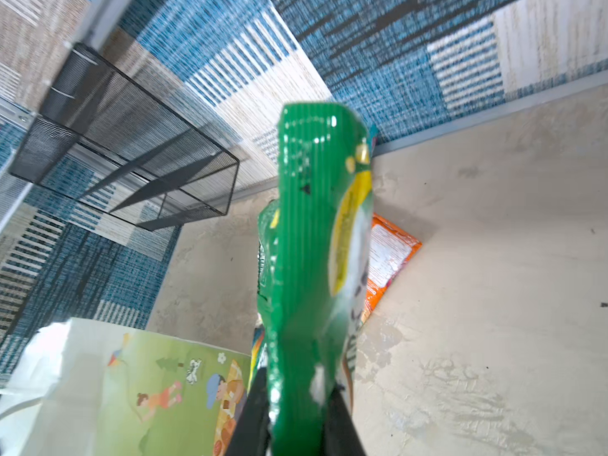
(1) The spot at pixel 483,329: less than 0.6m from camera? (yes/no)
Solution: yes
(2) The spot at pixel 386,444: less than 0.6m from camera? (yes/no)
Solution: yes
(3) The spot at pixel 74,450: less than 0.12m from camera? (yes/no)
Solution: no
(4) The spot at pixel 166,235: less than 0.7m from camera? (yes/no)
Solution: no
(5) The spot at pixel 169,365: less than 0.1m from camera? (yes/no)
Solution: no
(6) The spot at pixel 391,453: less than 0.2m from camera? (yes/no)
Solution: no
